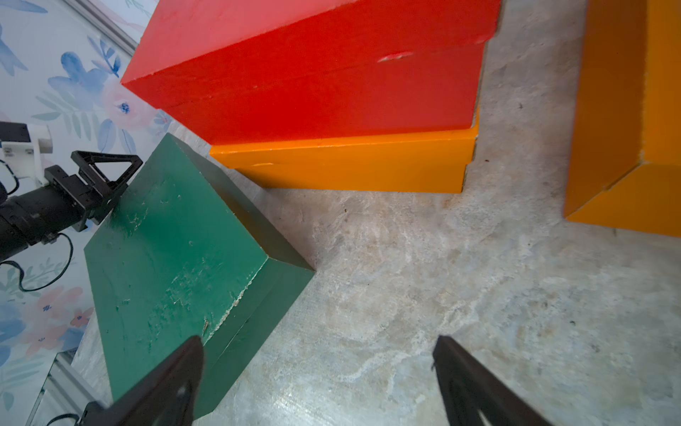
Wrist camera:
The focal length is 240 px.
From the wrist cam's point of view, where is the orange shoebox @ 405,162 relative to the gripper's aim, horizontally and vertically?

Aiming the tool tip at the orange shoebox @ 405,162 without moving forward requires 0.084 m to the right and 0.019 m up.

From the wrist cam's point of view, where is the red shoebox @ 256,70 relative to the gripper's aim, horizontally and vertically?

Aiming the tool tip at the red shoebox @ 256,70 without moving forward requires 0.057 m to the left and 0.098 m up.

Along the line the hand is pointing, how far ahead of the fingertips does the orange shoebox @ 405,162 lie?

Projected onto the approach axis, the distance from the fingertips to the orange shoebox @ 405,162 comes to 0.191 m.

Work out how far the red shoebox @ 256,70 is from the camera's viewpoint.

The red shoebox @ 256,70 is at a depth of 0.192 m.

